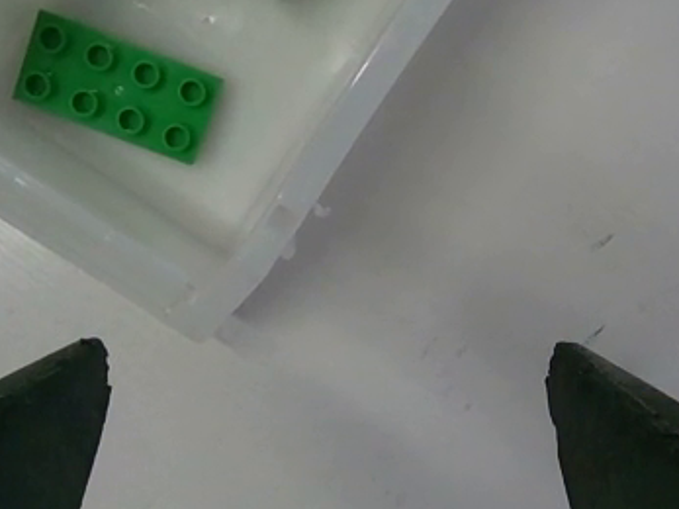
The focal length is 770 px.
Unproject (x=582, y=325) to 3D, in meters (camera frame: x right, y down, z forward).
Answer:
(0.093, 0.028, 0.294)

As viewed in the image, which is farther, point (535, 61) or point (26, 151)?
point (535, 61)

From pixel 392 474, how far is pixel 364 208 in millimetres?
106

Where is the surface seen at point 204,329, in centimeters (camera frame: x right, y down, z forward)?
(-4.4, 2.4, 25.0)

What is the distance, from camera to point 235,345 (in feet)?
0.949

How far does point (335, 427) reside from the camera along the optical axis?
297 mm

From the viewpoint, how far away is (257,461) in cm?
29.7

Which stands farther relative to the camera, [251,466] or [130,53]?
[251,466]

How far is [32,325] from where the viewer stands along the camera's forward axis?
0.285 metres

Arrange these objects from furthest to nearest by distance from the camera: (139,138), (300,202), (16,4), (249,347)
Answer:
(249,347) > (139,138) > (16,4) > (300,202)

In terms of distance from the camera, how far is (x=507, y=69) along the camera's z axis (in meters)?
0.276

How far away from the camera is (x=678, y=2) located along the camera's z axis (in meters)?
0.275

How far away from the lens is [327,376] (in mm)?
293

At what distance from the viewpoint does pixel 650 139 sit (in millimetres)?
283

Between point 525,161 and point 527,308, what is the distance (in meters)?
0.056

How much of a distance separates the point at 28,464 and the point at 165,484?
0.634ft

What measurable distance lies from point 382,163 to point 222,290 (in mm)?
86

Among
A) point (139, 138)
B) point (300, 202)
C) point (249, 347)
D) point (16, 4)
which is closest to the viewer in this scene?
point (300, 202)

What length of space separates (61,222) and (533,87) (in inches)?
6.64

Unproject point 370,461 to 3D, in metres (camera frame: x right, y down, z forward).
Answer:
(0.012, 0.081, 0.300)

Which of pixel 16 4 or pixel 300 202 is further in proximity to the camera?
pixel 16 4

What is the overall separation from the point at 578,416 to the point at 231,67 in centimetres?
18.6

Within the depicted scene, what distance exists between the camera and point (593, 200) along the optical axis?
0.286 metres
